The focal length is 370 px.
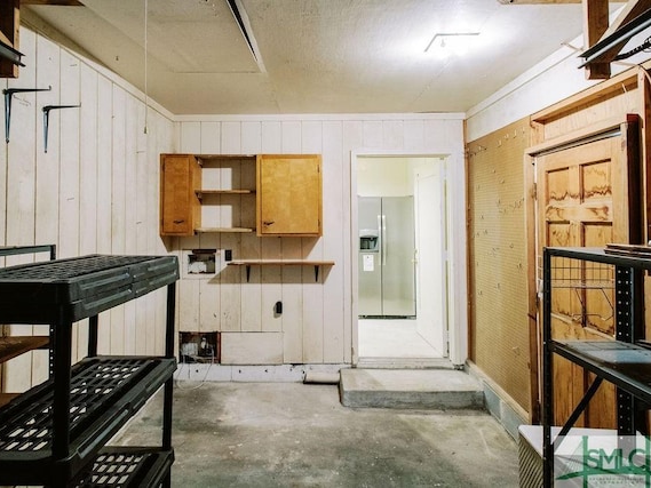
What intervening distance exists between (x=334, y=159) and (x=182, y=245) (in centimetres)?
174

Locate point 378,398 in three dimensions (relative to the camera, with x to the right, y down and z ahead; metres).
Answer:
(0.44, 1.31, 3.17)

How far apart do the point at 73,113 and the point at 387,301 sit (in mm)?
4744

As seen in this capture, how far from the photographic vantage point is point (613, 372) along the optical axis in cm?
119

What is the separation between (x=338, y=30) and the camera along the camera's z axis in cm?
209

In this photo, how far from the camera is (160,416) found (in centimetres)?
291

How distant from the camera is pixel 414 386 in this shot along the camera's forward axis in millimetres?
3263

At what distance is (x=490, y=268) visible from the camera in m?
3.24

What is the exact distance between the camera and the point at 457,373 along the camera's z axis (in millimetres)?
3566

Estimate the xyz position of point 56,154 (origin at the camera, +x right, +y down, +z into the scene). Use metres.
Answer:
(-1.50, -0.50, 2.02)

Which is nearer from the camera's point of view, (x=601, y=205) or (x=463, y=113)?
(x=601, y=205)

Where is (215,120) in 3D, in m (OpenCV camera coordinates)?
(-1.10, -1.23, 3.67)

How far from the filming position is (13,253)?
1438 mm

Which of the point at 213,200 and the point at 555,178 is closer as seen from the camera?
the point at 555,178

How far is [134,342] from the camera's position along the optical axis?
2863 mm

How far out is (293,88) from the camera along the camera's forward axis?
2965mm

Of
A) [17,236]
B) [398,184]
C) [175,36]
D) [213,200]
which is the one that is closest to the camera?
[17,236]

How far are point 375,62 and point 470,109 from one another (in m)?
1.43

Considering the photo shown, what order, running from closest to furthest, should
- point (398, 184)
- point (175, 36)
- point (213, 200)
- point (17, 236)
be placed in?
point (17, 236) < point (175, 36) < point (213, 200) < point (398, 184)

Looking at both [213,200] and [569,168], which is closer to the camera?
[569,168]

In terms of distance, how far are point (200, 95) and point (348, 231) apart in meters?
1.80

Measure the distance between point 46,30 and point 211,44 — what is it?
2.78 feet

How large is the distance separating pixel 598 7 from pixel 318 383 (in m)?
3.28
